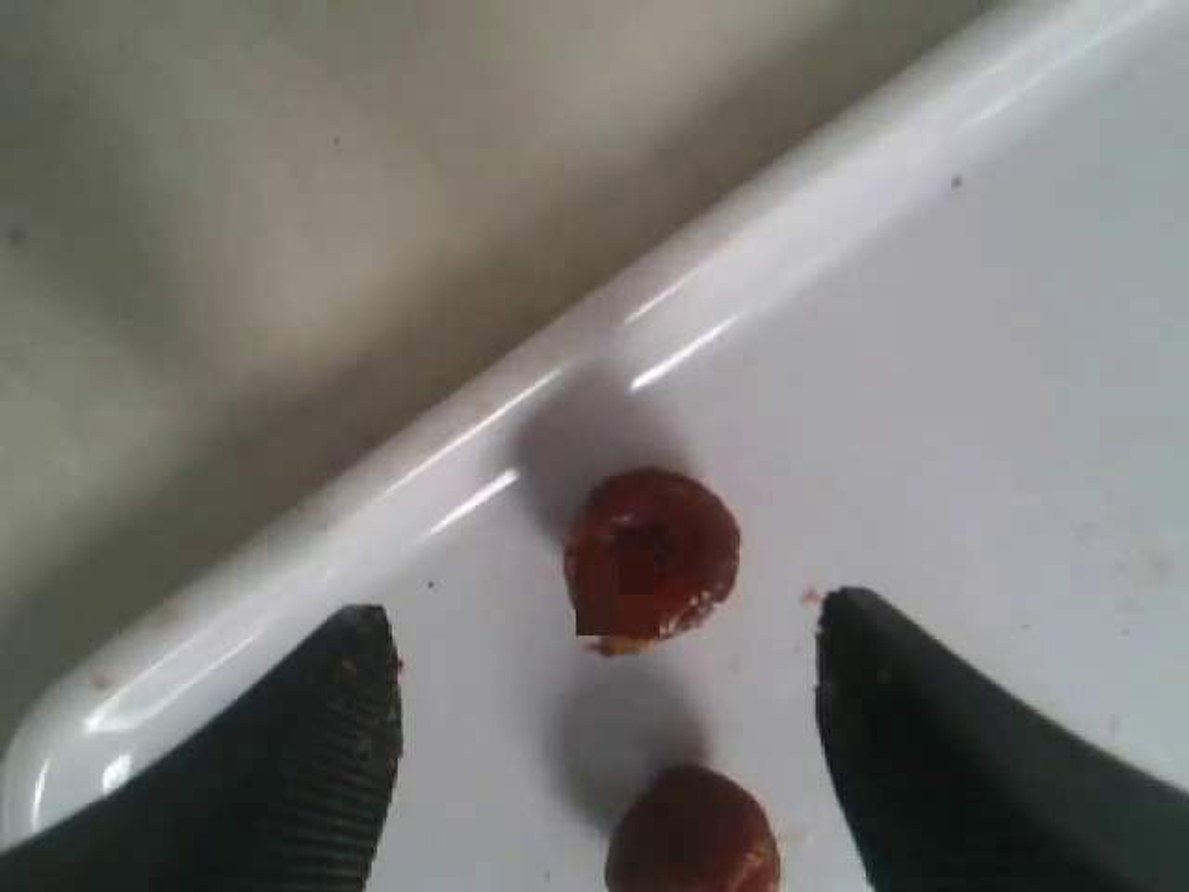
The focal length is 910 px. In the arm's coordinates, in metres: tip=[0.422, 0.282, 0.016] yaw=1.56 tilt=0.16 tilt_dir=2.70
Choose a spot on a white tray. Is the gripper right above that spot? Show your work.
White tray: at (914, 354)
Spot straight below the gripper: (595, 626)
Error right in the picture ≈ 0.053 m
Error up in the picture ≈ 0.037 m
Picture right, in the arm's axes = (cos(yaw), sin(yaw)) = (cos(1.56), sin(1.56)) = (0.011, 1.000)
Picture up, in the arm's axes = (-sin(yaw), cos(yaw)) = (-1.000, 0.011)
Move = error right * picture right + error up * picture up = 0.053 * (0.011, 1.000) + 0.037 * (-1.000, 0.011) = (-0.036, 0.053) m
Target = tip + move = (0.422, 0.282) + (-0.036, 0.053) = (0.386, 0.335) m
Length of the move = sqrt((-0.036)^2 + 0.053^2) = 0.064 m
Lined up (within 0.02 m)? 0.064 >= 0.02, so no
